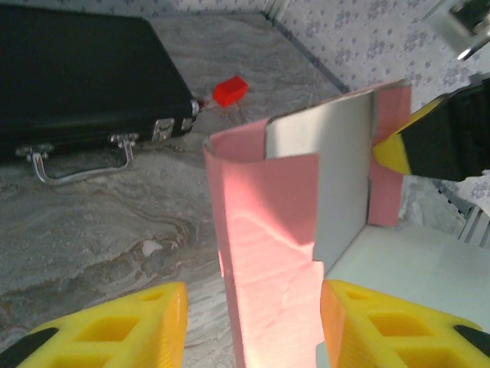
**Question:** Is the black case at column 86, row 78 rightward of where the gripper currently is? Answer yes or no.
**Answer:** No

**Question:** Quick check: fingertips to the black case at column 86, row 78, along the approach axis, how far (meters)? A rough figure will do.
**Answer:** 0.30 meters

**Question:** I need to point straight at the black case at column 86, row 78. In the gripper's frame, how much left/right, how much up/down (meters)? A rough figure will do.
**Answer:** 0.20 meters to the left, then 0.03 meters up

